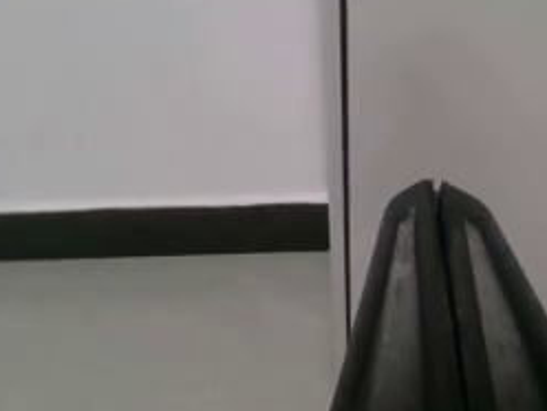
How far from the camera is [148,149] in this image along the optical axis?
25.02 inches

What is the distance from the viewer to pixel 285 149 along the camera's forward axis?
630 millimetres

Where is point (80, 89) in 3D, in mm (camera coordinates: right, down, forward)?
(-150, -92, 600)

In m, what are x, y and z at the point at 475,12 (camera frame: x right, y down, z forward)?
(0.083, -0.080, 0.289)

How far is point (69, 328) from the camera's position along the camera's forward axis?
2.173 feet

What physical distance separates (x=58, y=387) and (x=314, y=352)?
0.216 meters

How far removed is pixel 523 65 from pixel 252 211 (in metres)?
0.392

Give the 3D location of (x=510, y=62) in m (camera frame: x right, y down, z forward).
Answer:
(0.104, -0.063, 0.305)

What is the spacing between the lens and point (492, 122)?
32.6 cm

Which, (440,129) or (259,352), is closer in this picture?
(440,129)

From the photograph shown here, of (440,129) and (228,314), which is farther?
(228,314)

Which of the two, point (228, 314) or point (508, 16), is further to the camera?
point (228, 314)

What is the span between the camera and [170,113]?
0.611 metres

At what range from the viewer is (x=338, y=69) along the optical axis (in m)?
0.308

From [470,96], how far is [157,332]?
418 millimetres

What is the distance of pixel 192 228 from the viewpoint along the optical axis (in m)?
0.683

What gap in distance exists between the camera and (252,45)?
565 millimetres

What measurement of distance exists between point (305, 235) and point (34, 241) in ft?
0.821

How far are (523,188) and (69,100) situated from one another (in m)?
0.391

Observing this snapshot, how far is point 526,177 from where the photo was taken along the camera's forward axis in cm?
34.8
